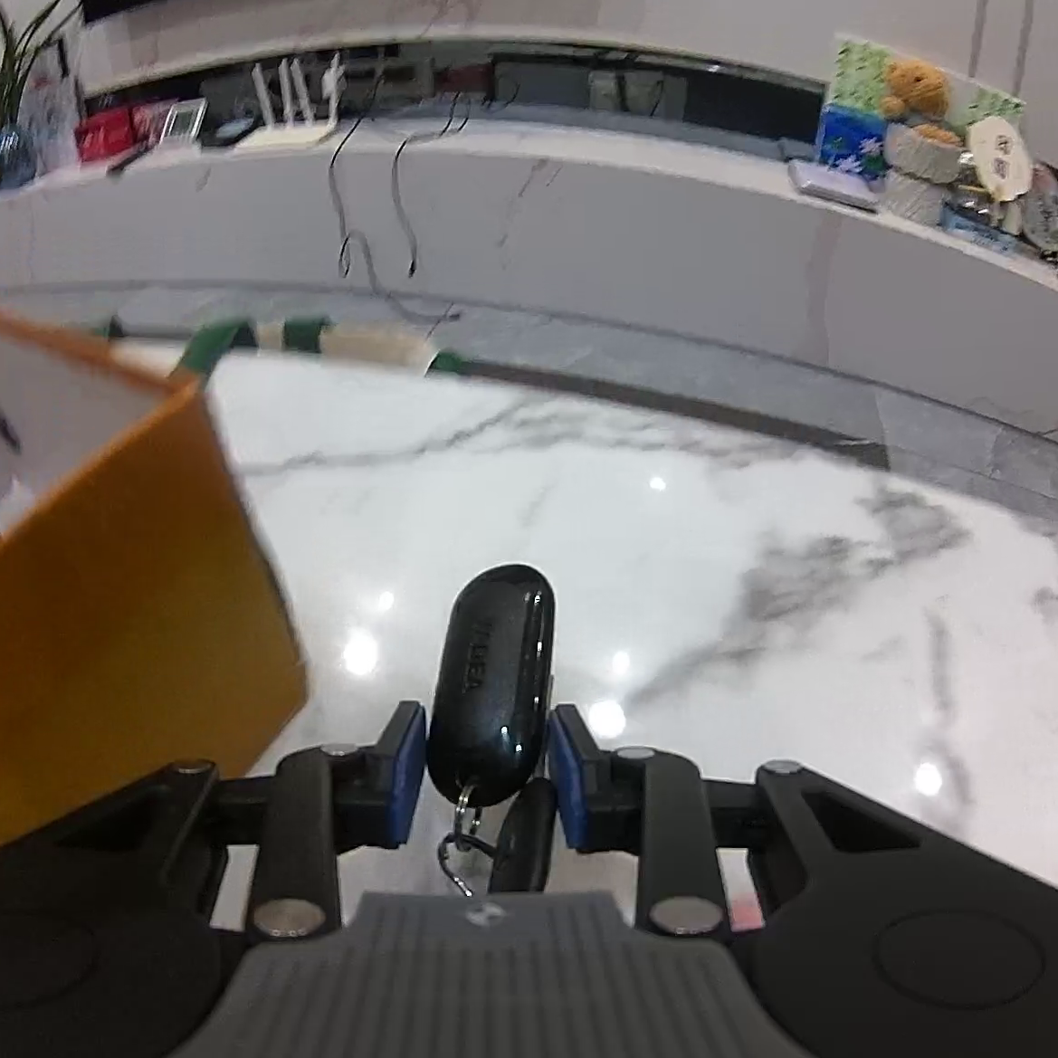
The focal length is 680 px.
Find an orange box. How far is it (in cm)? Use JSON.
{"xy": [49, 631], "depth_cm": 11.1}
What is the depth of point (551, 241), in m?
1.08
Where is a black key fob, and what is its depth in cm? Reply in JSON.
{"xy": [494, 694], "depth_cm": 13.5}
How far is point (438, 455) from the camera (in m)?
0.29
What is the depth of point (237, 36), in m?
1.10
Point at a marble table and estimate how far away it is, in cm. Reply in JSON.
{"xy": [773, 567], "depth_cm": 24.6}
